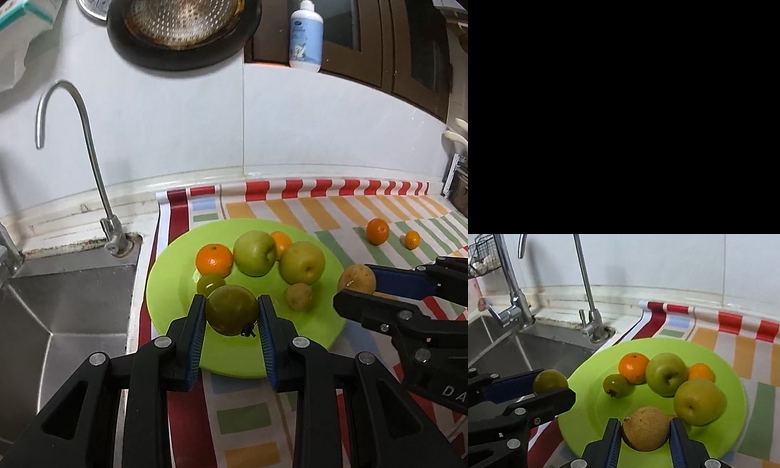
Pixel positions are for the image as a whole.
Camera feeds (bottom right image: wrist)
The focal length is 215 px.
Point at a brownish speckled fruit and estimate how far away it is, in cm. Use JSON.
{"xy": [646, 429], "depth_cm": 10.9}
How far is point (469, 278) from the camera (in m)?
0.511
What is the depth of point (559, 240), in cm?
42.5
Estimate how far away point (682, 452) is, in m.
0.086
